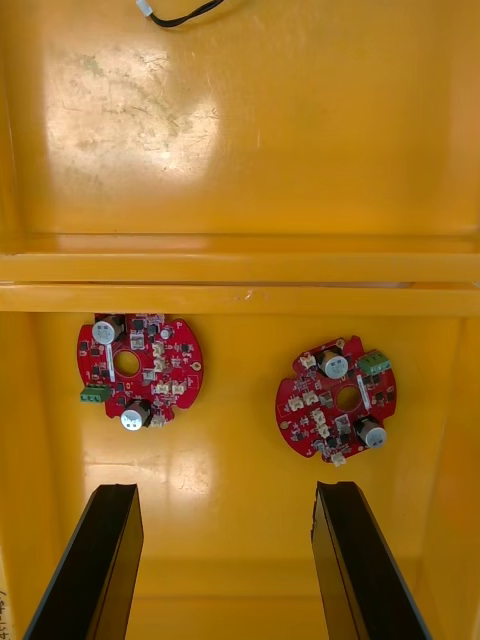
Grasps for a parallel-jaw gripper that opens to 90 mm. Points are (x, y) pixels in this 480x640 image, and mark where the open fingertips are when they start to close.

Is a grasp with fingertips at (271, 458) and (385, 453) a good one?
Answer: No

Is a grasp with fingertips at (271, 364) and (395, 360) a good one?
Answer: Yes

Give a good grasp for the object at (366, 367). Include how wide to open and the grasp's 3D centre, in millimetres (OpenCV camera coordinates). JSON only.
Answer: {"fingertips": [[266, 423], [386, 421]], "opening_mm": 88, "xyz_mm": [70, 82, 288]}

